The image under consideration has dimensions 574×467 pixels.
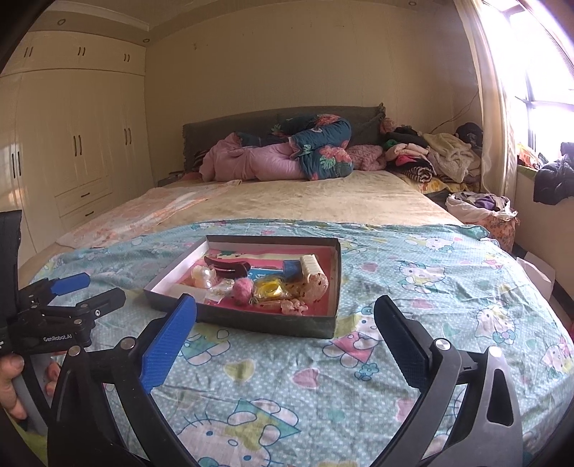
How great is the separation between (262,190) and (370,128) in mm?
1411

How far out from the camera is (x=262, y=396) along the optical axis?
0.604ft

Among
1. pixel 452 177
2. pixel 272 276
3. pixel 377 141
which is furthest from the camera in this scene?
pixel 377 141

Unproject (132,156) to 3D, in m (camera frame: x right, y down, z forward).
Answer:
(-1.946, -1.012, 2.183)

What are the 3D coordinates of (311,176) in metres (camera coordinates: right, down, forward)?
(0.162, -0.355, 1.274)

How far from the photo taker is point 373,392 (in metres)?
0.171

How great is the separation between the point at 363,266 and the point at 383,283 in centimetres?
6.7

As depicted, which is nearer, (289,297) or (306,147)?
(289,297)

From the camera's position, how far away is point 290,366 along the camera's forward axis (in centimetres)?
22.0

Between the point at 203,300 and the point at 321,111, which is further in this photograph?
the point at 321,111

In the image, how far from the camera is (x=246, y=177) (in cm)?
139.9

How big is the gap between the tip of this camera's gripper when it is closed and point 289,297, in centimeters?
18.1

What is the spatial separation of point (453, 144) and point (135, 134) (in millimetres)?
3511

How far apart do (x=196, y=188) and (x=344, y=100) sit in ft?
5.747

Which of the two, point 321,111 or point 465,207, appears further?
point 321,111

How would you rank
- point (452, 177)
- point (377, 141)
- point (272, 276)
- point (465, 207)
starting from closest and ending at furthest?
point (272, 276) → point (465, 207) → point (452, 177) → point (377, 141)

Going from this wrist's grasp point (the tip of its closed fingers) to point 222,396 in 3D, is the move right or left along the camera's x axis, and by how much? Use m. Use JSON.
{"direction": "left", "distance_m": 0.067}

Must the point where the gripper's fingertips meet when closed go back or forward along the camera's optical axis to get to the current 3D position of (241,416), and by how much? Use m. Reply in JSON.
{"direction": "forward", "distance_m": 0.032}

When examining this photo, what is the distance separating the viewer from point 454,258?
1.230 feet

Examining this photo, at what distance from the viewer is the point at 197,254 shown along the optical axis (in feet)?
1.507

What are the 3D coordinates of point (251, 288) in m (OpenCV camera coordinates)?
(-0.049, 0.078, 0.318)

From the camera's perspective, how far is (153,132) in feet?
7.750

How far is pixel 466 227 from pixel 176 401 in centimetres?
75.1

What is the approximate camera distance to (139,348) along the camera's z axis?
0.061m

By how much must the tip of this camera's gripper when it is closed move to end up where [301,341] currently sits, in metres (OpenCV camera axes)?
(0.019, 0.091, 0.117)

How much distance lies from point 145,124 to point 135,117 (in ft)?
0.701

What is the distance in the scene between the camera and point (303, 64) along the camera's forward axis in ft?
6.041
